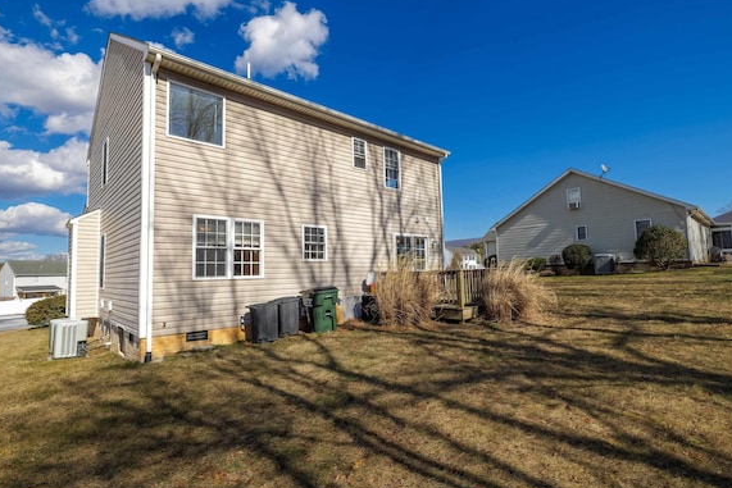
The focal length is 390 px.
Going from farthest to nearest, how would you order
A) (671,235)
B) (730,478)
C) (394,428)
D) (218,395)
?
(671,235) → (218,395) → (394,428) → (730,478)

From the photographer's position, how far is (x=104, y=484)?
11.2 feet

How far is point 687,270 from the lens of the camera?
1758 cm

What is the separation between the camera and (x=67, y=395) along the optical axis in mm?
5951

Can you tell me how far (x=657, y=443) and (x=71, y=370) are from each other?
9.18 meters

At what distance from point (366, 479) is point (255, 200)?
24.5ft

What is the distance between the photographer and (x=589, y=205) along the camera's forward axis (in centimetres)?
2220

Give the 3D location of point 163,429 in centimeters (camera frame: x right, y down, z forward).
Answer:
(-237, 217, 452)

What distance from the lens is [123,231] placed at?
890cm

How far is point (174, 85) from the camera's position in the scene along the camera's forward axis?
27.3 ft

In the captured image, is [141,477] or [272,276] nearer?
[141,477]

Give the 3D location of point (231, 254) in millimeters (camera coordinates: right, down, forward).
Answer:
(-3090, 236, 8908)

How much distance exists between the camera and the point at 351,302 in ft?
36.1

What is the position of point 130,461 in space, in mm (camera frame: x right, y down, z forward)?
(-2324, 2146, 3794)

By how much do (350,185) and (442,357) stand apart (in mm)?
6705

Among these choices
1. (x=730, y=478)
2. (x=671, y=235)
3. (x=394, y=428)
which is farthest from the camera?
(x=671, y=235)

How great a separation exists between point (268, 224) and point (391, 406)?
6205 millimetres

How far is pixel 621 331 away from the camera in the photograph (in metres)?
7.57

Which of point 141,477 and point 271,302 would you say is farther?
point 271,302

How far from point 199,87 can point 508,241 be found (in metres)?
21.5

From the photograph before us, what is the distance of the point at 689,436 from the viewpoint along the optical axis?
365cm

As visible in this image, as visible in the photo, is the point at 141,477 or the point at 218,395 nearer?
the point at 141,477

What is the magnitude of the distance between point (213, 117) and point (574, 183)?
68.1 ft
